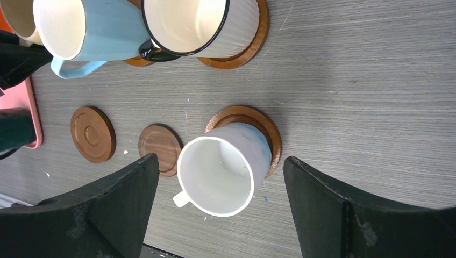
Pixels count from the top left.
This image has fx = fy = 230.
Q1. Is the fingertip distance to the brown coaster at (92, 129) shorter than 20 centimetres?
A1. no

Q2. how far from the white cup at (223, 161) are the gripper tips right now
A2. approx. 17.7 centimetres

